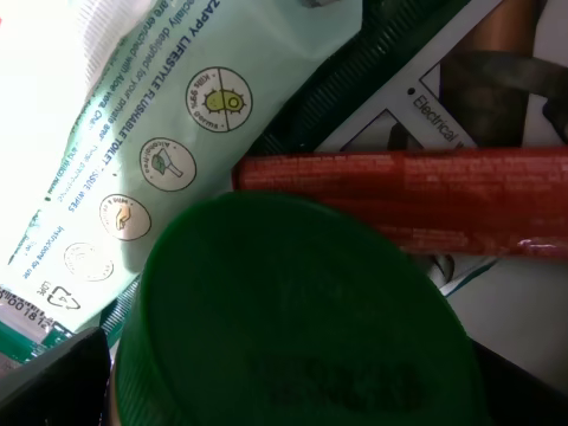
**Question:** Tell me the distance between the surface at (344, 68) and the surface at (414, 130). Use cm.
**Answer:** ~2.3 cm

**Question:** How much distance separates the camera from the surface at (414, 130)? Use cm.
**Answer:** I'd say 9.4 cm.

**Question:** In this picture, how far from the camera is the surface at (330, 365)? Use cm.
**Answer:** Close to 6.7 cm.

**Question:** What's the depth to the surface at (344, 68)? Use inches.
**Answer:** It's about 3.6 in away.

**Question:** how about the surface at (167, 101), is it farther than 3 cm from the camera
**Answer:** Yes

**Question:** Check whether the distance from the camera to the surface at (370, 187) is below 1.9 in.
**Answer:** No

